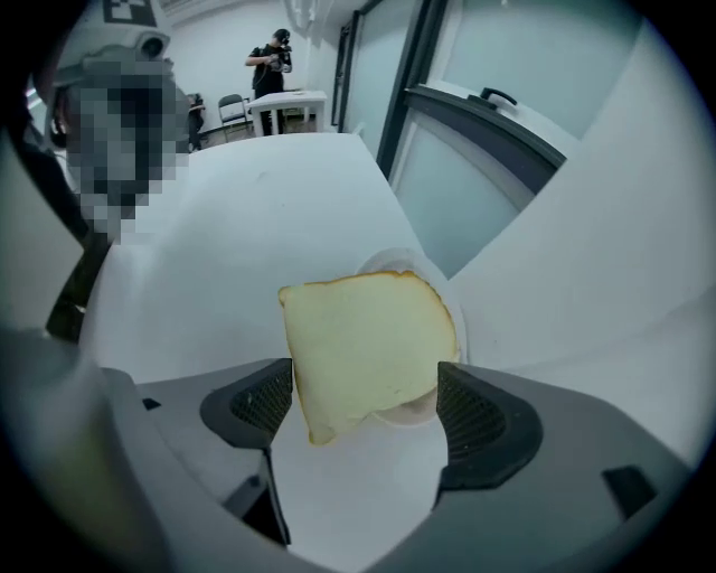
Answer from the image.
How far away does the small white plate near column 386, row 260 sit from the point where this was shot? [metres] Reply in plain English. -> From the viewpoint of this photo, the small white plate near column 386, row 260 is 0.188 meters away.
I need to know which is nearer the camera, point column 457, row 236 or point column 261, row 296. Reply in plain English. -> Of point column 457, row 236 and point column 261, row 296, the camera is closer to point column 261, row 296.
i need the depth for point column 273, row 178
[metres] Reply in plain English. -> From where the picture was taken, point column 273, row 178 is about 0.253 meters away.
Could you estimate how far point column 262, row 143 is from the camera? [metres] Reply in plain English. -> The scene depth at point column 262, row 143 is 0.332 meters.
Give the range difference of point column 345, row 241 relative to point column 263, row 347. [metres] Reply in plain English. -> Along the viewing axis, point column 345, row 241 lies beyond point column 263, row 347 by 0.070 meters.
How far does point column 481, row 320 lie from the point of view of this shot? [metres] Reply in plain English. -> Looking through the camera, point column 481, row 320 is about 0.144 meters away.
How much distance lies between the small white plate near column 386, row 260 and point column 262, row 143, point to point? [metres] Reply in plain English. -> The distance separating the small white plate near column 386, row 260 and point column 262, row 143 is roughly 0.468 meters.
